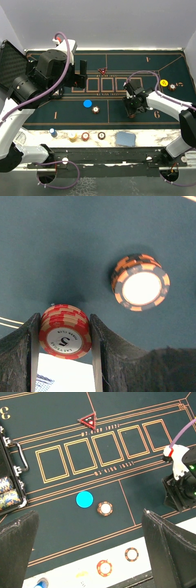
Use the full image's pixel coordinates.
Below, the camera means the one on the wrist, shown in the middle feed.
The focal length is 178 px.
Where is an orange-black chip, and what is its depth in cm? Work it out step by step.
Position in the image: (140, 282)
Edge pixels: (129, 255), (150, 308)
Size in the image = √((150 − 129)² + (308 − 255)²) = 57 px
True size ≈ 4.4 cm
Distance = focal length × true size / size in the image = 178 × 4.4 / 57 = 13.7 cm
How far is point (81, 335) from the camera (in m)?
0.10
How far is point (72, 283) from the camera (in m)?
0.16
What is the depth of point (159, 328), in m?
0.18
